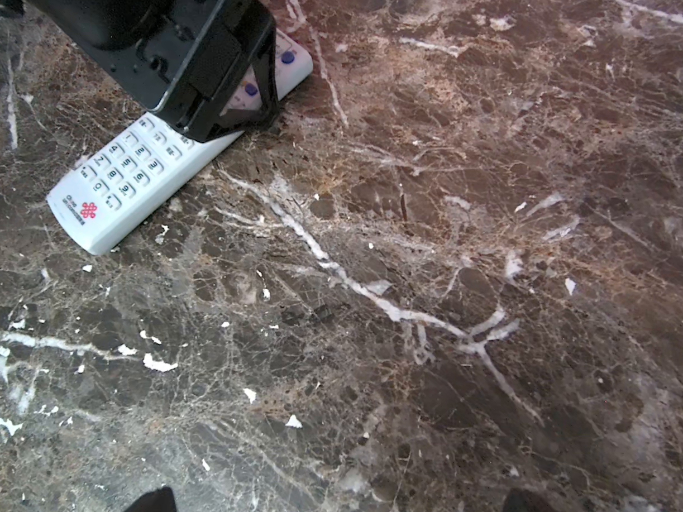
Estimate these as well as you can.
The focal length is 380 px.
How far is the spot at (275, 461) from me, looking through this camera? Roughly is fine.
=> around 0.19 meters
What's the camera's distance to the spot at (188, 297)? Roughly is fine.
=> around 0.22 meters
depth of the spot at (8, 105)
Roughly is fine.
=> around 0.29 meters
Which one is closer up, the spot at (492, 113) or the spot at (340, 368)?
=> the spot at (340, 368)
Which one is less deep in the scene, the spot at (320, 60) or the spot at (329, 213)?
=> the spot at (329, 213)
